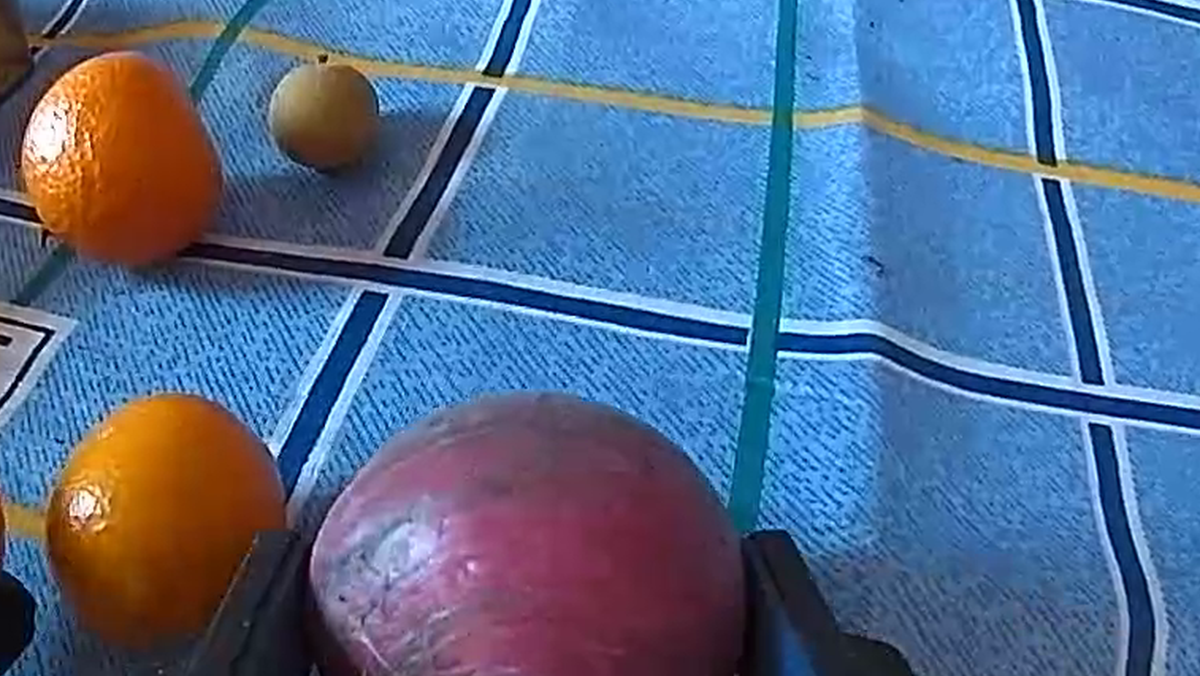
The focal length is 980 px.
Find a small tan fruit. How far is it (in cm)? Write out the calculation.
Pixel: (325, 115)
Edges: (306, 166), (341, 62)
Size in pixels = sqrt((341 - 306)^2 + (166 - 62)^2) = 110 px
True size: about 2.6 cm
Depth = focal length * true size / size in pixels = 980 * 2.6 / 110 = 23.2 cm
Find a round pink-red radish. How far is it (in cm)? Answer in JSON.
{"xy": [527, 579], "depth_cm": 9.3}
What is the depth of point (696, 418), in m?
0.18
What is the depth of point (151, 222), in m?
0.19
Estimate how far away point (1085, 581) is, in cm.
14.9
